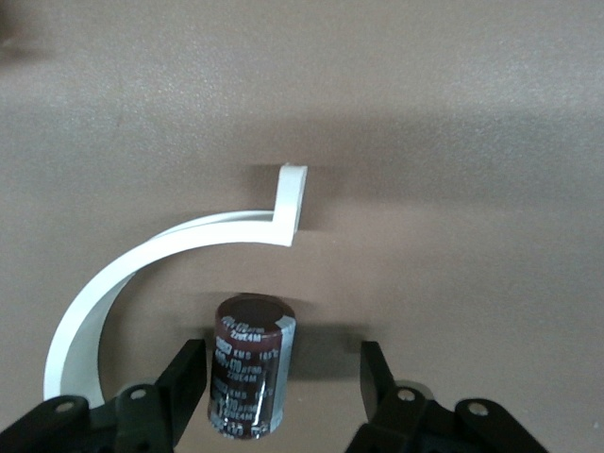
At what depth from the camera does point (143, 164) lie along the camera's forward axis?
13.8 centimetres

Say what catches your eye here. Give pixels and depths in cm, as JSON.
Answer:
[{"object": "curved white strip", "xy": [170, 250], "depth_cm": 12.1}, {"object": "electrolytic capacitor", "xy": [250, 364], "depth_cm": 12.7}]

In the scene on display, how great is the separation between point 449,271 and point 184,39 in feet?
0.429

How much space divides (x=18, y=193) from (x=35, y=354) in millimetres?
73

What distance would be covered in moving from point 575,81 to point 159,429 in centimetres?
16.8

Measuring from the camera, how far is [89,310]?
0.417 ft

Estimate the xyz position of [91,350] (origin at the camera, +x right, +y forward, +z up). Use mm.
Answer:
(-89, 151, -50)

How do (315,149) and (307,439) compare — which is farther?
(307,439)

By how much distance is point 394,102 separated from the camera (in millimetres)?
129

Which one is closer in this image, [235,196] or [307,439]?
[235,196]

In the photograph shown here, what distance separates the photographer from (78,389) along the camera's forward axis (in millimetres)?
148

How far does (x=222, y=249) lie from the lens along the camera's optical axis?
0.479ft

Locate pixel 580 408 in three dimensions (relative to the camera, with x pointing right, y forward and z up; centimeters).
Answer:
(12.3, 16.2, -7.9)

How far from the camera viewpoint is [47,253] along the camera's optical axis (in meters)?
0.149

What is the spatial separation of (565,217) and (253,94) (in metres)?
0.126

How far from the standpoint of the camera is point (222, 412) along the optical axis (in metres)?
0.134

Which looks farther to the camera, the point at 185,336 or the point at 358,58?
the point at 185,336

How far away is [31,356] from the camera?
6.38 inches
